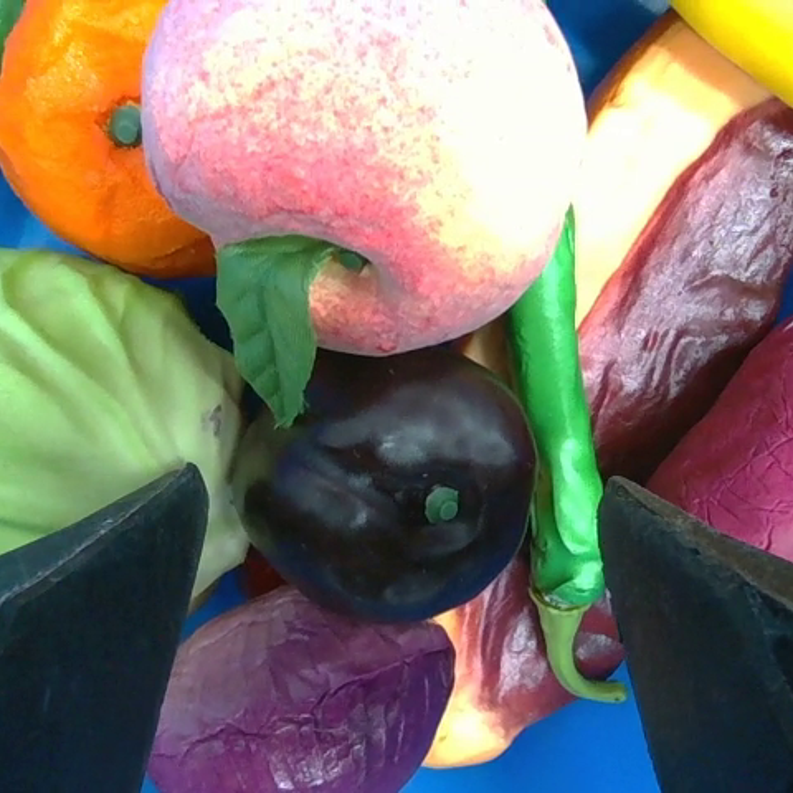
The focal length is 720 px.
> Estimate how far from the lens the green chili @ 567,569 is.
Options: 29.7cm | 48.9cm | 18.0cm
18.0cm
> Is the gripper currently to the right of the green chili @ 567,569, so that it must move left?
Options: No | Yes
No
